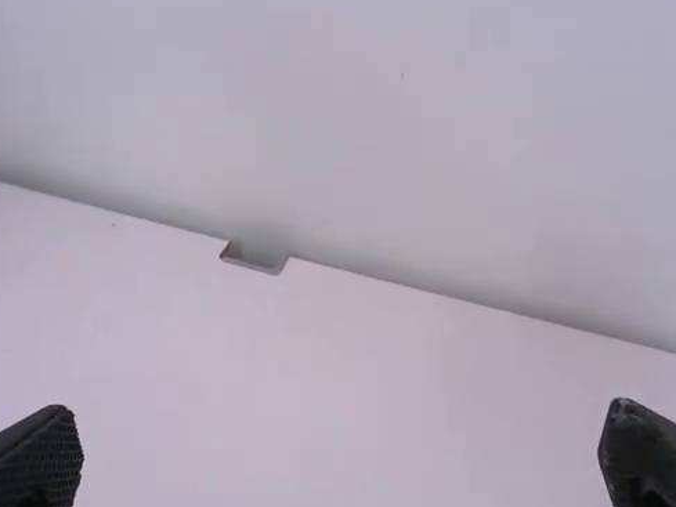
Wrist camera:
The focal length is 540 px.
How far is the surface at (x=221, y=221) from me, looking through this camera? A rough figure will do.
About 0.58 metres.
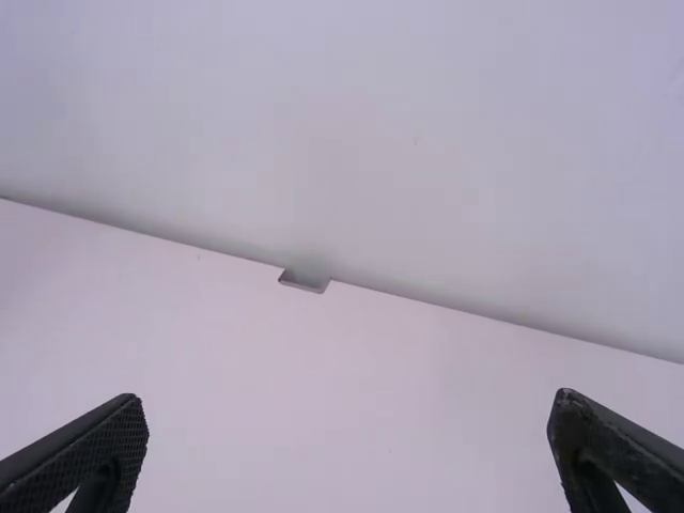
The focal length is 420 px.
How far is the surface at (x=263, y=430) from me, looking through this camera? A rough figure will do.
About 0.39 metres.
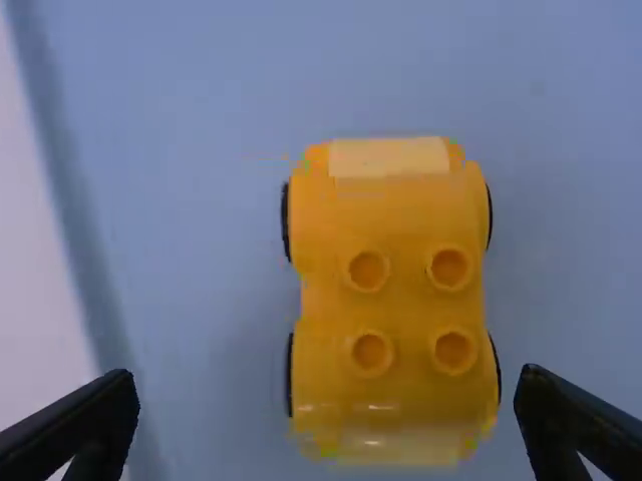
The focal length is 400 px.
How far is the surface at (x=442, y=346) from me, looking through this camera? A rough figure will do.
About 0.09 metres.
